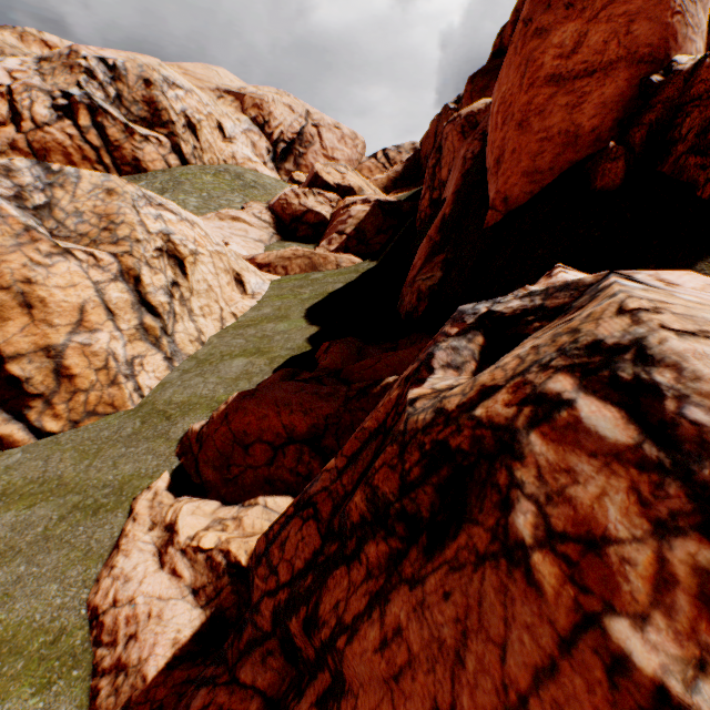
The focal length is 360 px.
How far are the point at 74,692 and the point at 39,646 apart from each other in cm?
109

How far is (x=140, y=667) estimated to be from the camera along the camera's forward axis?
4758 millimetres

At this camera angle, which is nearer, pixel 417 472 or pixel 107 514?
pixel 417 472

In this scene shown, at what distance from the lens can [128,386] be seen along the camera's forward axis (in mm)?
11062

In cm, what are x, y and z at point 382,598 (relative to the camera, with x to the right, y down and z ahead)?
(18, 165, 241)

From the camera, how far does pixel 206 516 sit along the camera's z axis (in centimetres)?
688

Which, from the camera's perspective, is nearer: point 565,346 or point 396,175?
point 565,346

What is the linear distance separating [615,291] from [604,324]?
417mm

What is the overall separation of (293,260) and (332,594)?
70.2ft

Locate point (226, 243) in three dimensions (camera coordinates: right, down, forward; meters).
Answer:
(-8.58, -7.46, 23.77)

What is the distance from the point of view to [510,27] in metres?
24.8

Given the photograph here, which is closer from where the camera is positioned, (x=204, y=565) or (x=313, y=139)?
(x=204, y=565)

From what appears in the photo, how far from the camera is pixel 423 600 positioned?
2.08 meters

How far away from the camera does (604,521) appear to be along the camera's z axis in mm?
1497

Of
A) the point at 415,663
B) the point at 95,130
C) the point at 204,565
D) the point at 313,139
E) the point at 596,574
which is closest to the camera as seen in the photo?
the point at 596,574

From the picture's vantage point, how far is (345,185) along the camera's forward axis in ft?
111

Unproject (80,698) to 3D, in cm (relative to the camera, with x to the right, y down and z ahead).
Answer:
(-379, 473, 489)

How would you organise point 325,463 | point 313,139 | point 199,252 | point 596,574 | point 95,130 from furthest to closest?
point 313,139
point 95,130
point 199,252
point 325,463
point 596,574

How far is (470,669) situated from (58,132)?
58325 millimetres

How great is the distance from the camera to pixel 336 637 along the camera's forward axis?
2.55 metres

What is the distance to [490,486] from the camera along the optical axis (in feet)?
6.44

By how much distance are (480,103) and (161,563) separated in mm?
17915

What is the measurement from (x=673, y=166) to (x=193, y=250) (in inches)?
597
